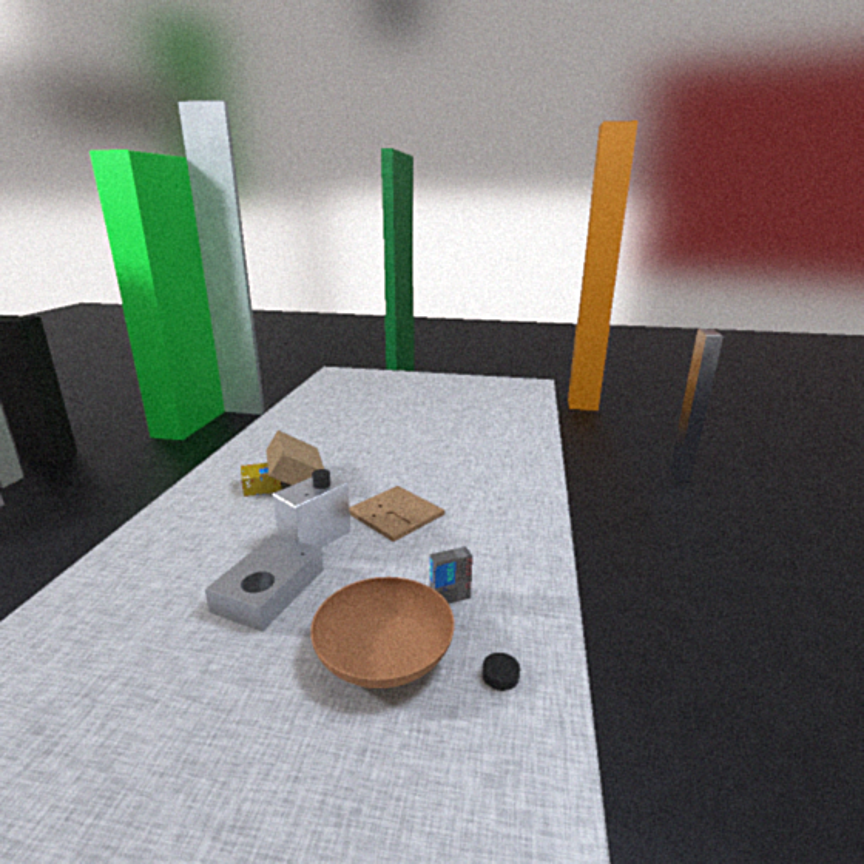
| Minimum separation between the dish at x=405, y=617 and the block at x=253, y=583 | 6 cm |
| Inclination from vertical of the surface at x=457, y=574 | 0 degrees |
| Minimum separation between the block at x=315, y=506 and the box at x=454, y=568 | 16 cm |
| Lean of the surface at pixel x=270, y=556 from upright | 90 degrees |
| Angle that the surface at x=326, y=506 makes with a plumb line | 0 degrees |
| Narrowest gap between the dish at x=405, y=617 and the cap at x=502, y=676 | 3 cm |
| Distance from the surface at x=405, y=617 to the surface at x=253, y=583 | 17 cm |
